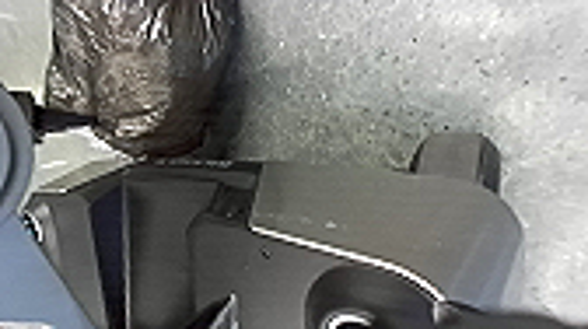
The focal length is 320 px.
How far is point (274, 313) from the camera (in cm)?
23.7
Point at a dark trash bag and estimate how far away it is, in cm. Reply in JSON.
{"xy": [141, 47], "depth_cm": 39.5}
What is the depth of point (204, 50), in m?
0.430
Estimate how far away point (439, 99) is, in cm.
38.4
